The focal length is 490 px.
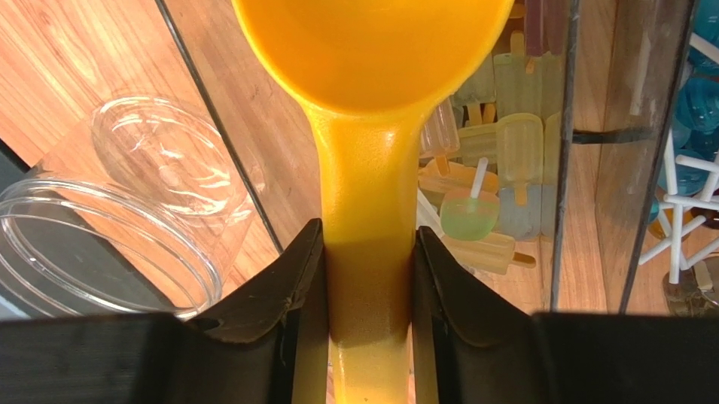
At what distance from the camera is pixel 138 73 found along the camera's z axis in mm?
187

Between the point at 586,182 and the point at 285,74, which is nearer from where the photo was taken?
the point at 285,74

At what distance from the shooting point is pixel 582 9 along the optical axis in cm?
13.6

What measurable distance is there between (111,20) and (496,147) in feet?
0.471

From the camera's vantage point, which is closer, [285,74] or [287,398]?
[287,398]

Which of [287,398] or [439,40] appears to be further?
[439,40]

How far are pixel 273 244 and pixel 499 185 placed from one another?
120mm

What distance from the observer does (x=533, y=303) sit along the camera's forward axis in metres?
0.238

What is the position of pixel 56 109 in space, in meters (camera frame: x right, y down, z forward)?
(-0.129, -0.040, 0.209)

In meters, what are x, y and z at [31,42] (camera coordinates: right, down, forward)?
(-0.126, -0.061, 0.186)

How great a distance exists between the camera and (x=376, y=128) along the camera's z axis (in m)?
0.104

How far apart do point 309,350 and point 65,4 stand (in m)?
0.158

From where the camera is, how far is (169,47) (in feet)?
0.576

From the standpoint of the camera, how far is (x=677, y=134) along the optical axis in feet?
0.458

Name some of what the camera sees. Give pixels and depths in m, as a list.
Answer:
- yellow scoop (375, 1): 0.108 m

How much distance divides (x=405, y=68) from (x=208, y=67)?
0.333ft

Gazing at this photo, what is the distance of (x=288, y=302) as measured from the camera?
0.283 feet

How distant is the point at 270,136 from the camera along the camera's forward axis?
196 millimetres
